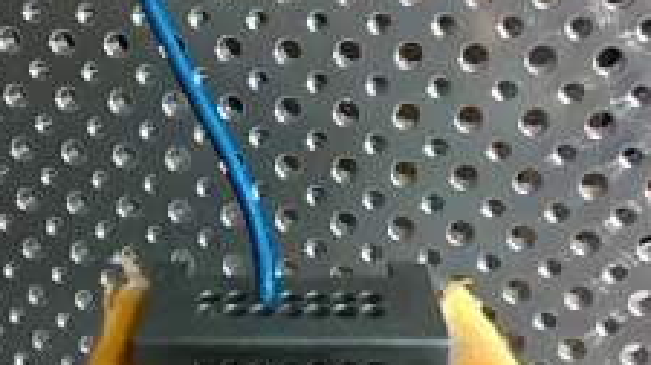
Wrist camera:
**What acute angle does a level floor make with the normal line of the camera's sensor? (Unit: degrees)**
~68°.

